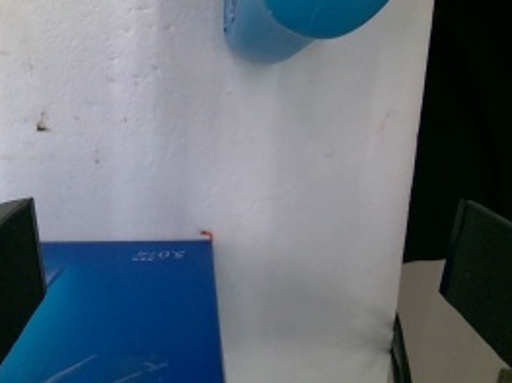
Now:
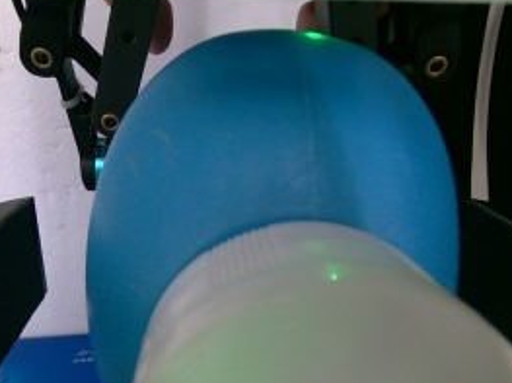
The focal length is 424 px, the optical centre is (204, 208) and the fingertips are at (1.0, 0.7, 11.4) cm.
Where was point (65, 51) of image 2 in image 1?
out of view
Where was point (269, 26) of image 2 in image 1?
out of view
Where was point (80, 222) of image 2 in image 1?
[146, 116]
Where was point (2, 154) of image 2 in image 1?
[70, 35]
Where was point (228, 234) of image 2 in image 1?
out of view
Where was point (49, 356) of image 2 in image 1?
[106, 257]
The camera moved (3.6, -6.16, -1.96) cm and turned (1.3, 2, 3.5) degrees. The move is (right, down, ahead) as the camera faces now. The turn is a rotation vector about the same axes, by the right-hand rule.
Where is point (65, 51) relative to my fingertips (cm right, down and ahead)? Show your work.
Same point in image 1: out of view, so can't triangulate
Depth ~ 12.8 cm
Right of the camera = (x - centre x) * depth / focal length = (65 - 204) * 12.8 / 424 = -4.2 cm
Down from the camera = (y - centre y) * depth / focal length = (51 - 208) * 12.8 / 424 = -4.7 cm
Offset = (right, down, depth) - fingertips = (-4.2, -4.7, 12.8) - (1.0, 0.7, 11.4) = (-5.2, -5.4, 1.4) cm
Between the fingers? no
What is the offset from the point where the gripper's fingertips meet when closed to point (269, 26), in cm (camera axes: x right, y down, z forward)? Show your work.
Same point in image 1: out of view, so can't triangulate
Depth ~ 27.7 cm
Right of the camera = (x - centre x) * depth / focal length = (269 - 204) * 27.7 / 424 = 4.2 cm
Down from the camera = (y - centre y) * depth / focal length = (26 - 208) * 27.7 / 424 = -11.9 cm
Offset = (right, down, depth) - fingertips = (4.2, -11.9, 27.7) - (1.0, 0.7, 11.4) = (3.2, -12.6, 16.3) cm
Between the fingers? no
